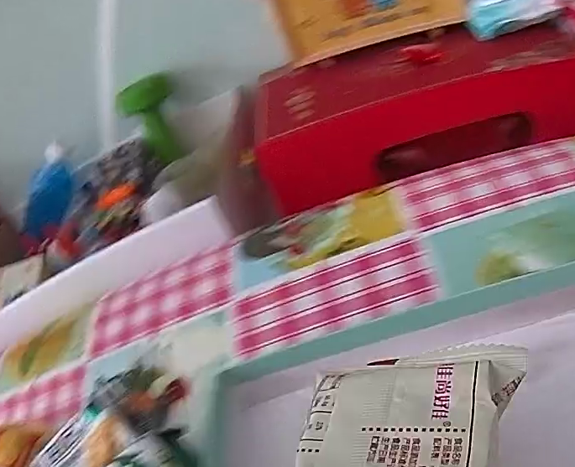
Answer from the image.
**What's the camera depth reading for the spot at pixel (x=129, y=355) (cm)?**
About 34.9 cm

**What's the range from the camera to the spot at pixel (x=8, y=147) (cm)?**
About 70.6 cm

**For this image, is the spot at pixel (x=169, y=350) less than 62 cm away from the camera? True or false?**
True

**Looking at this photo, is the spot at pixel (x=133, y=11) or the spot at pixel (x=34, y=337) farther from where the picture was taken?**
The spot at pixel (x=133, y=11)

**How far is the spot at pixel (x=116, y=448) from where the picture was taken (cm)?**
About 26.6 cm

